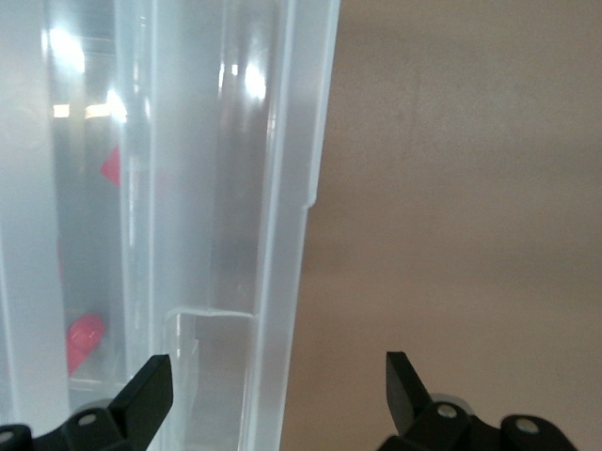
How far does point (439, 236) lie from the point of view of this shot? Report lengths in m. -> I'd say 0.327 meters.
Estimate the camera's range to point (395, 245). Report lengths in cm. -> It's 33.0 centimeters away.
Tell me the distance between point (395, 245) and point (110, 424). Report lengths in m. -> I'd say 0.269 meters.
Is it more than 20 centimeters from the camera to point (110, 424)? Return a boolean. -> False
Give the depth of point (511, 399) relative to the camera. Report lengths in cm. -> The depth is 37.0 centimeters.
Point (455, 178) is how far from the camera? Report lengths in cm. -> Roughly 31.3 centimeters from the viewpoint.
